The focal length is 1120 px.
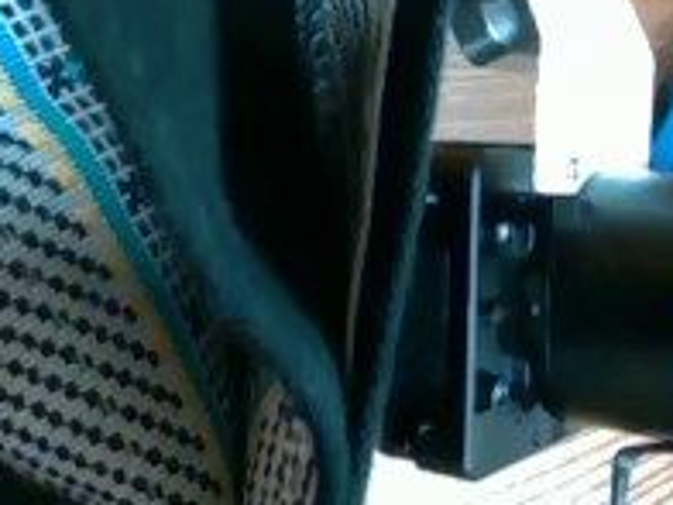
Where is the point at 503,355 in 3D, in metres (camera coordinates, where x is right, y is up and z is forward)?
(0.033, -0.020, 0.230)

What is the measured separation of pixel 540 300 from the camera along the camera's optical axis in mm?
231

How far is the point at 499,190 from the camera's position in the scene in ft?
0.746

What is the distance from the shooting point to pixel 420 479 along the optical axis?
37.9cm

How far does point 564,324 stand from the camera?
0.749 ft

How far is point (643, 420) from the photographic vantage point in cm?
22.9

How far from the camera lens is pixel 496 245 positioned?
0.744ft

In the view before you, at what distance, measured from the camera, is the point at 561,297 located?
22.9 centimetres

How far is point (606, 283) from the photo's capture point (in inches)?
8.78

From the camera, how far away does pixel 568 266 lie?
22.8 centimetres
